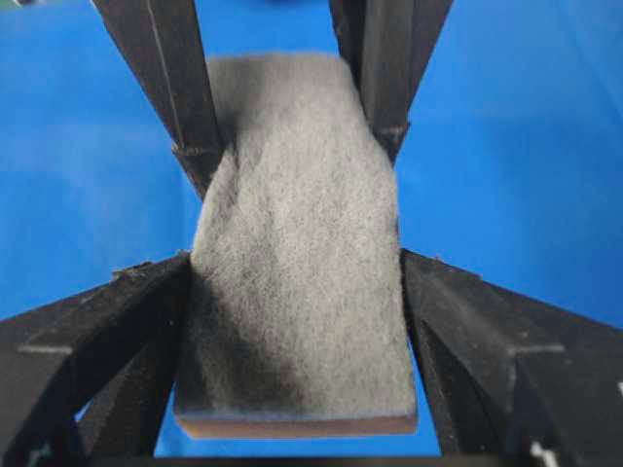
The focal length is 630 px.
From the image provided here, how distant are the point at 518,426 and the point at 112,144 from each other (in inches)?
16.00

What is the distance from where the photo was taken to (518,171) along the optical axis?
389 mm

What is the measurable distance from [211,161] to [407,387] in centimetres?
8.0

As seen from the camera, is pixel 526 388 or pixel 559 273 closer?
pixel 526 388

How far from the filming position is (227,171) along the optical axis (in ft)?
0.54

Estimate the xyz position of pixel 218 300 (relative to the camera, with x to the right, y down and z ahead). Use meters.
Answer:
(-0.020, 0.013, 0.142)

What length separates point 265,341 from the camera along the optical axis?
0.448 feet

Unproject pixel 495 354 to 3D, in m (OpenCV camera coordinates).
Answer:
(0.029, 0.017, 0.097)

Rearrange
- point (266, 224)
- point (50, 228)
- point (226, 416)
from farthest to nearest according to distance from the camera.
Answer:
point (50, 228) → point (266, 224) → point (226, 416)

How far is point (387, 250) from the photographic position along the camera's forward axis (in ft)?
0.49

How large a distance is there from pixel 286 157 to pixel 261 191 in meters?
0.01

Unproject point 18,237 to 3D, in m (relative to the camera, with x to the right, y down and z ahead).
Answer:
(-0.190, -0.003, 0.416)

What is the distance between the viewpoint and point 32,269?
1.313ft

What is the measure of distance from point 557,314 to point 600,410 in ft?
0.09

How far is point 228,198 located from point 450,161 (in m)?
0.27

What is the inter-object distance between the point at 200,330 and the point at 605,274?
0.910 feet

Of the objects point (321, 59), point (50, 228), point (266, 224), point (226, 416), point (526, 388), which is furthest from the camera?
point (50, 228)

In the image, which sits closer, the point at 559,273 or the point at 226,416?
the point at 226,416

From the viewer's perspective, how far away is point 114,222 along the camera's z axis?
1.351 ft

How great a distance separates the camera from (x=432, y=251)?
1.206 ft

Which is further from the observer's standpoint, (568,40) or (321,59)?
(568,40)

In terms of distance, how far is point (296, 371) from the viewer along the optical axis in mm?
133

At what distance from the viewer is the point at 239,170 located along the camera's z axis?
0.17m
